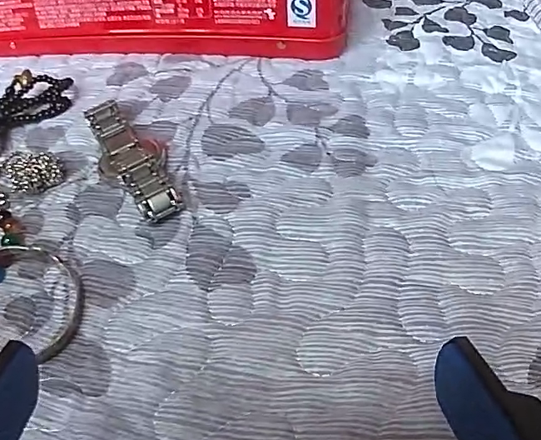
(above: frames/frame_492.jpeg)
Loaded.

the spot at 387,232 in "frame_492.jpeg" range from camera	19 cm.
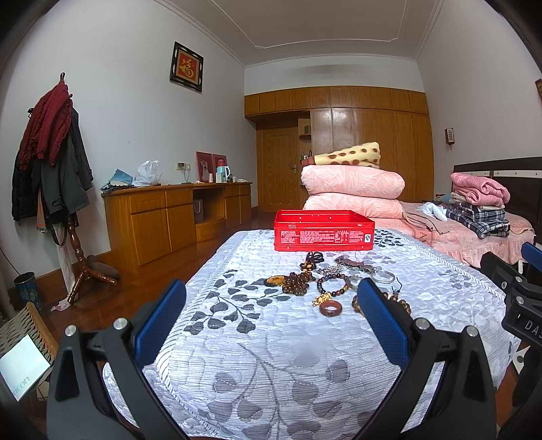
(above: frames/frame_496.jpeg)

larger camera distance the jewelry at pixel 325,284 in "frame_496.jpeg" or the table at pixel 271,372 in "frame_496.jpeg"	The jewelry.
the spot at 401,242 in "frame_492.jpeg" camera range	18 cm.
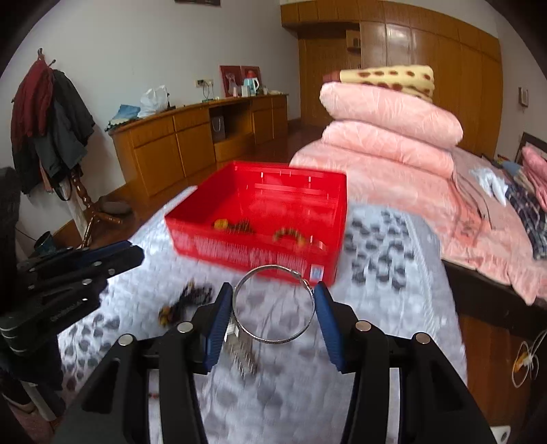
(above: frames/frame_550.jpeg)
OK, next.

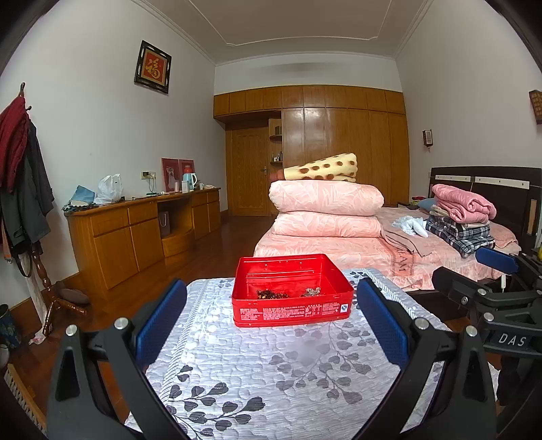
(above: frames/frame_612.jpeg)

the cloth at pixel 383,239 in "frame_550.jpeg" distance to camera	32 cm.
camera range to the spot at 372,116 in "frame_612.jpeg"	308 cm.
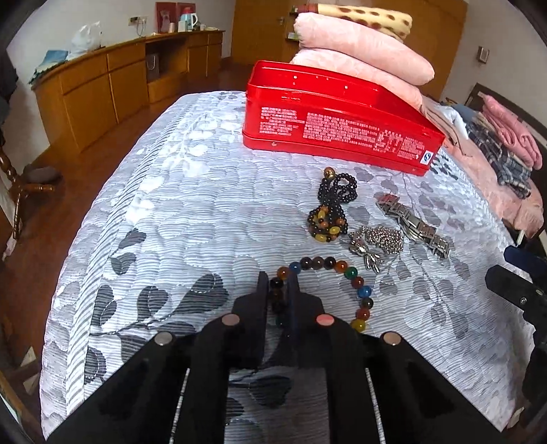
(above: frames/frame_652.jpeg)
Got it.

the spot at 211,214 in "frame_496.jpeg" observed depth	263 cm.
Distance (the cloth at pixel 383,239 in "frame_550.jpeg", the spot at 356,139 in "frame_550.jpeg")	65 cm.
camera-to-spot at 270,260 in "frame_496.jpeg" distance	44 cm.
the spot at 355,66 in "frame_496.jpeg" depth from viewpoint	301 cm.
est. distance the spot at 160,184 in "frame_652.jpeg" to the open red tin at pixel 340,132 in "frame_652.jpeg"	18 cm.
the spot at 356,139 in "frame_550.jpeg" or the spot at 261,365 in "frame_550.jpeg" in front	The spot at 261,365 in "frame_550.jpeg".
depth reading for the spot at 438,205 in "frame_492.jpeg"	19 cm.
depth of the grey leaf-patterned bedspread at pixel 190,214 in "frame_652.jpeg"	15 cm.
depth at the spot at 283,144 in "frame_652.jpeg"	22 cm.
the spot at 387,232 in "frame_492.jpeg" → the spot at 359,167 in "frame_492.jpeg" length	4 cm.
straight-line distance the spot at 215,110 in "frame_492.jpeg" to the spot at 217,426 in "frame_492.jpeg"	16 cm.
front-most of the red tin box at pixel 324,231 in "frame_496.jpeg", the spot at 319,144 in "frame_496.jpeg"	The red tin box at pixel 324,231 in "frame_496.jpeg".
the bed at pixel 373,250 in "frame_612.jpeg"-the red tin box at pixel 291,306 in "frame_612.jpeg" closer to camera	The red tin box.
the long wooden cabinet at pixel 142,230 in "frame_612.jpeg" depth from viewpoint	156 cm.
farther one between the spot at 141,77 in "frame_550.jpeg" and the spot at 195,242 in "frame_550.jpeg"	The spot at 141,77 in "frame_550.jpeg".
